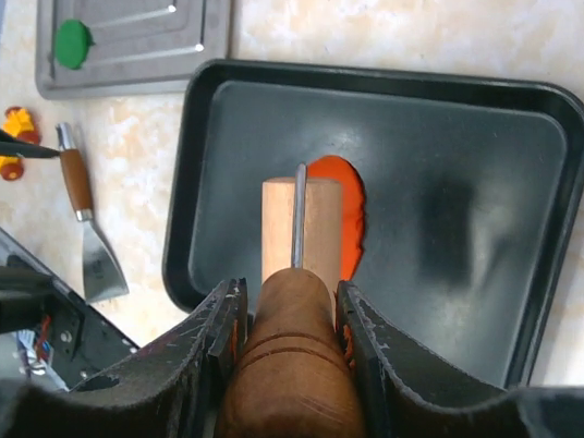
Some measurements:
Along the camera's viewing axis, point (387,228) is 36.3 cm out.
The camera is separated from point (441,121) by 33.8 cm.
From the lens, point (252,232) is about 44.2 cm away.
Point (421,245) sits 34.8 cm from the camera.
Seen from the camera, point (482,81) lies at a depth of 29.7 cm.
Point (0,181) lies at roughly 73.0 cm from the camera.
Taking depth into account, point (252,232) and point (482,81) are 23.7 cm apart.
